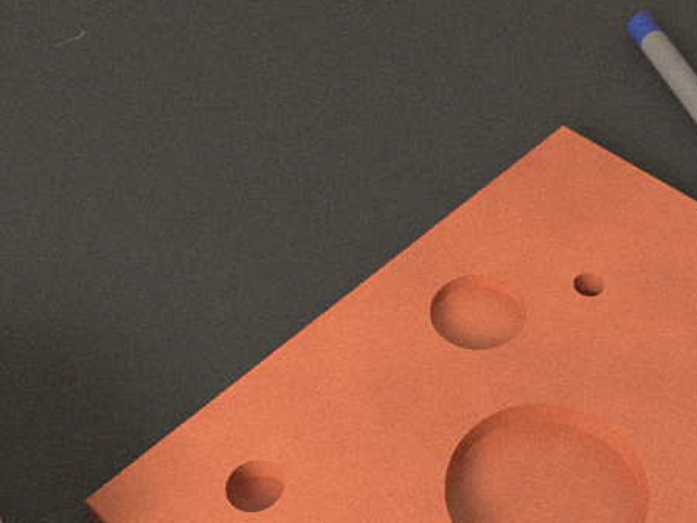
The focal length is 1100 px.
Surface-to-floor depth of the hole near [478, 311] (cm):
0.5
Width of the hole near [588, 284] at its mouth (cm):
0.8
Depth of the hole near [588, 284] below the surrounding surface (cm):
0.7
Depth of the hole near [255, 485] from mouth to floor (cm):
0.7
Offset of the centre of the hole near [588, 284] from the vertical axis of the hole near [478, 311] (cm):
3.0
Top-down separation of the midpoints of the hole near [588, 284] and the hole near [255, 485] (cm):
9.9
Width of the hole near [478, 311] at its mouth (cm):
2.5
